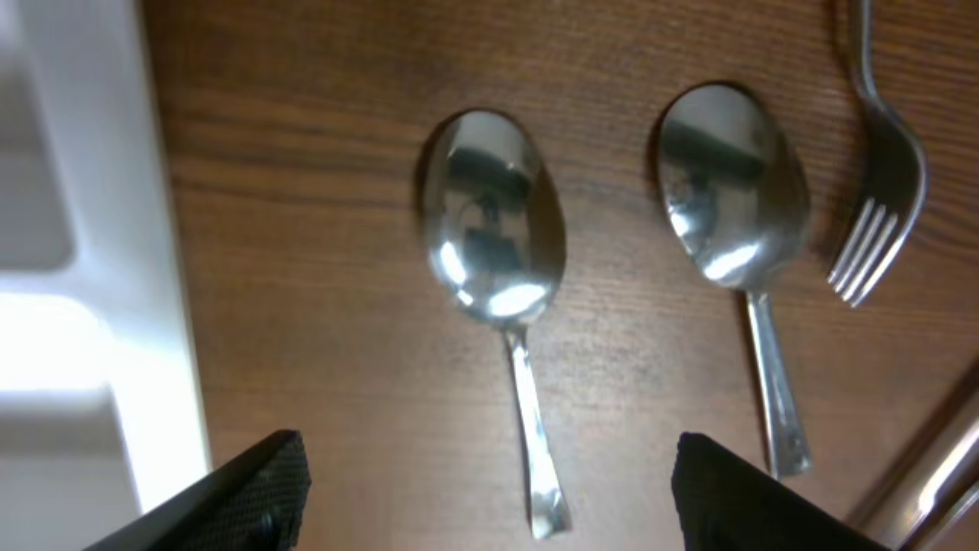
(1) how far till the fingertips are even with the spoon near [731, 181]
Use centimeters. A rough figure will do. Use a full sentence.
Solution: Only counting the approach direction, the spoon near [731, 181] is forward of the fingertip plane by 9 centimeters.
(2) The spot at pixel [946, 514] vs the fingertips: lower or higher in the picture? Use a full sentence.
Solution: In the picture, the spot at pixel [946, 514] appears lower than the fingertips.
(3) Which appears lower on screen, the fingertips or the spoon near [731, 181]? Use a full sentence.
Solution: The fingertips are lower in the photo.
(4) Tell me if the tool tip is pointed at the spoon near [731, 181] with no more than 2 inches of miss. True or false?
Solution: false
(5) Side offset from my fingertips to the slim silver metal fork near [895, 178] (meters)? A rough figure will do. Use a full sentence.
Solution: With respect to the gripper tips, the lateral displacement of the slim silver metal fork near [895, 178] is 0.14 meters right.
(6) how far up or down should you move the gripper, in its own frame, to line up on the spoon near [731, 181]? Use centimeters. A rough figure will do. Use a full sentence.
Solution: The up/down move of the end effector in its own frame that lines it up with the spoon near [731, 181] is 3 centimeters up.
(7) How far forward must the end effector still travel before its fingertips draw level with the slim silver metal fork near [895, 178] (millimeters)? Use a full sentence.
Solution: Along where the gripper points, the separation between its tips and the slim silver metal fork near [895, 178] is 99 millimeters.
